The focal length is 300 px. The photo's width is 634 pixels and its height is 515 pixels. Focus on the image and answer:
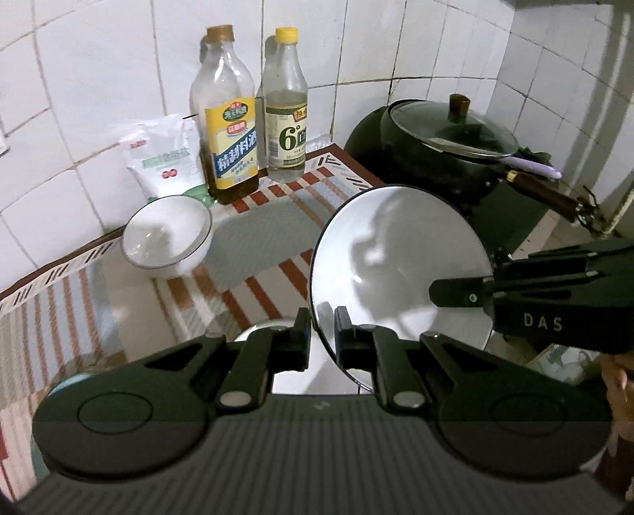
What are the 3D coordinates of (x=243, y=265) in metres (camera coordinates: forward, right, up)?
(0.370, -0.097, -0.027)

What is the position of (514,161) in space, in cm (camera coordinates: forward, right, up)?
(39.7, 32.3, 13.5)

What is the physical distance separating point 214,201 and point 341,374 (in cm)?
31.6

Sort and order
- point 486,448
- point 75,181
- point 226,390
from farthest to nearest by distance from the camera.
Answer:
point 75,181, point 226,390, point 486,448

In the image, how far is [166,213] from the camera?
35.8cm

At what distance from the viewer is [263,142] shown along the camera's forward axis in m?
0.477

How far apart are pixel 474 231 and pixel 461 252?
0.018 metres

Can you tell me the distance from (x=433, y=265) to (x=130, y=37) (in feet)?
1.325

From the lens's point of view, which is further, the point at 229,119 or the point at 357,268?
the point at 229,119

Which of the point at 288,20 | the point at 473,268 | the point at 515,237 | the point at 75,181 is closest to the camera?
the point at 473,268

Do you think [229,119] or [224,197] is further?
[224,197]

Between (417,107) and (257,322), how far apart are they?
0.464m

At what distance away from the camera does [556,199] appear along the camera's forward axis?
12.66 inches

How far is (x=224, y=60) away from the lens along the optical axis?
30.3cm

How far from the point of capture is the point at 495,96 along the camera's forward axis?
853 mm

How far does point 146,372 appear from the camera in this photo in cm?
6.4

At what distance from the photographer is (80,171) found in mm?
302

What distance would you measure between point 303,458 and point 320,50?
1.695 ft

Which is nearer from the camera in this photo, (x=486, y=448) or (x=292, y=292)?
(x=486, y=448)

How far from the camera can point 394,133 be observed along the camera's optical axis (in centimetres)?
47.2

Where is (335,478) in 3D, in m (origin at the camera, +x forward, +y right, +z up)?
(0.039, 0.003, -0.040)

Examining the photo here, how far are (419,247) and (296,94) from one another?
1.007ft

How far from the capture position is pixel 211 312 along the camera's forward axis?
32.2 cm
